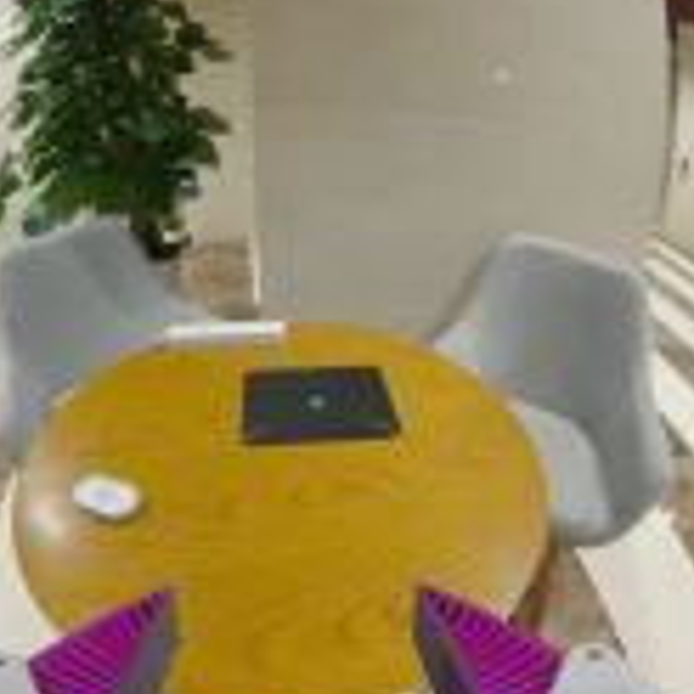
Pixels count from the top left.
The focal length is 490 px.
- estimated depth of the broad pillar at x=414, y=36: 1.13 m.
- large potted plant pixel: x=110, y=76
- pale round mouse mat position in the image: Not in this picture.
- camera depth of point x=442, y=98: 1.24 m.
